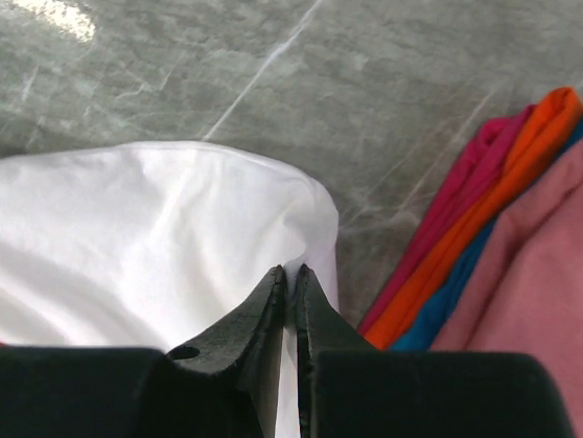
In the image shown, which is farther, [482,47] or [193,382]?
[482,47]

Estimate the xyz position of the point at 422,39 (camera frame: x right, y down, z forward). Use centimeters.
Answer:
(7.2, -9.9, 22.3)

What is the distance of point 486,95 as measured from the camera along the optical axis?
0.802ft

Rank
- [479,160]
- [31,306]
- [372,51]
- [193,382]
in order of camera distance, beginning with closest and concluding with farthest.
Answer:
[193,382] → [31,306] → [372,51] → [479,160]

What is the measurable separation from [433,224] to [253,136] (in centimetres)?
12.2

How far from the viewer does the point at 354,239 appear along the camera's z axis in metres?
0.254

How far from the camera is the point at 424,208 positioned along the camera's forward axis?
0.851 ft

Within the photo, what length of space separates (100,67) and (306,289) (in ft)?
0.480

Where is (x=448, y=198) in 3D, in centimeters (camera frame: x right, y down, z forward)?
(9.7, -1.3, 25.0)

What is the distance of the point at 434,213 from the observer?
254mm

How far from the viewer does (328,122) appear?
0.226 m

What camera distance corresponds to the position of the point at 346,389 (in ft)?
0.103

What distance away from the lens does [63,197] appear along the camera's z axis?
0.604 ft

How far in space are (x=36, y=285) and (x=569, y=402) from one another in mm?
258

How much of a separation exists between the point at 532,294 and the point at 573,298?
0.022 metres

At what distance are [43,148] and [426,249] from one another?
21.4cm

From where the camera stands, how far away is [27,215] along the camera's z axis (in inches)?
6.79

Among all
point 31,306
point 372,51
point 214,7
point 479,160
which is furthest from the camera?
point 479,160

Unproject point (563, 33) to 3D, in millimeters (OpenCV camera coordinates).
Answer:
(166, -113, 244)

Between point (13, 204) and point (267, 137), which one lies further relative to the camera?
point (267, 137)

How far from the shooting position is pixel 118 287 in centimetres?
18.5

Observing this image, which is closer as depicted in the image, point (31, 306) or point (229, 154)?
point (31, 306)

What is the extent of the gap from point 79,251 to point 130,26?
0.103 metres
